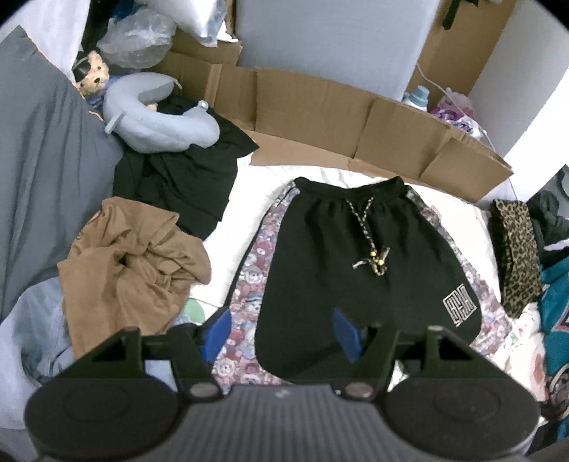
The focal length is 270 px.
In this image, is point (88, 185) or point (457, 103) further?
point (457, 103)

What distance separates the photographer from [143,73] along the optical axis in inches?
18.26

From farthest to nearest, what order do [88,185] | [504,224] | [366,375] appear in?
[504,224] → [88,185] → [366,375]

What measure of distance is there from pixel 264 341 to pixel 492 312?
1.852 ft

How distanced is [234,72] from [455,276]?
73.2 cm

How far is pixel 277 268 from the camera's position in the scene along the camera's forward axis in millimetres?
518

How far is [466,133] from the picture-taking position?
501 millimetres

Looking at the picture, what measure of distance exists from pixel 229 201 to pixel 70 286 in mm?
392

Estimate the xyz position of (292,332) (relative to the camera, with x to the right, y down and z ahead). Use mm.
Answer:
(15, 150, 475)

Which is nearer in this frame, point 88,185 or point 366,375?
point 366,375

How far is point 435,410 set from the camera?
0.045m

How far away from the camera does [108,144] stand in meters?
0.405

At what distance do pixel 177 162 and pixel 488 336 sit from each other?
809 millimetres

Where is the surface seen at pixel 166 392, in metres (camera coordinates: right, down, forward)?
(-0.030, 0.036, 0.055)

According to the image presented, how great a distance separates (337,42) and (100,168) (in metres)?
0.602

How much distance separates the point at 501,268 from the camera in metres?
0.546

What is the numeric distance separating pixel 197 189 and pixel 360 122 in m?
0.459

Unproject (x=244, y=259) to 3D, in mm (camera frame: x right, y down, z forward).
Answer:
(-79, 16, 514)

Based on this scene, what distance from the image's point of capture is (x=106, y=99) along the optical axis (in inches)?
15.06

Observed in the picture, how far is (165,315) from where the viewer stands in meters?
0.388

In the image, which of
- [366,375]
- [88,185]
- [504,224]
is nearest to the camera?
[366,375]

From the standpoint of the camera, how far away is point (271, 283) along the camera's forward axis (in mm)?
505

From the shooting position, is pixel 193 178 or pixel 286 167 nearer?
pixel 193 178
